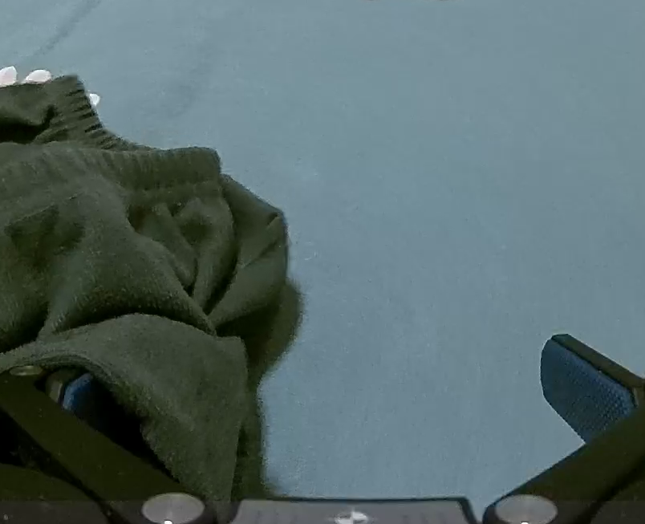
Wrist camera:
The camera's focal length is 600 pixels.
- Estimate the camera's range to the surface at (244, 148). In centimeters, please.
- The camera is 30.5 centimeters from the surface at (244, 148).
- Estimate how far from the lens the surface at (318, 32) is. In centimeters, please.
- I'd estimate 37.3 centimeters.
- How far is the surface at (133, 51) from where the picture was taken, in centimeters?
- I'd estimate 35.6 centimeters.
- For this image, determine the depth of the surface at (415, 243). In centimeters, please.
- Roughly 27.2 centimeters from the viewpoint.
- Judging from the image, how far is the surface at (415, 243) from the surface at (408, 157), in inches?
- Estimated: 2.2 inches.
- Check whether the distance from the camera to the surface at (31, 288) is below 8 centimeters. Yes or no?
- no
